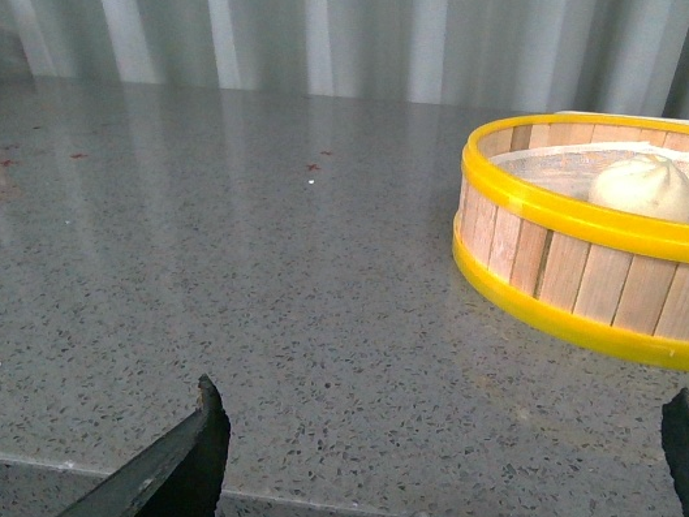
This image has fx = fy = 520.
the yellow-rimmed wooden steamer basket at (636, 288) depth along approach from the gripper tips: 12.0 centimetres
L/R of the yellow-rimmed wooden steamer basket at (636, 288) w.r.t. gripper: right
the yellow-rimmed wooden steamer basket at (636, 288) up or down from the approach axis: down
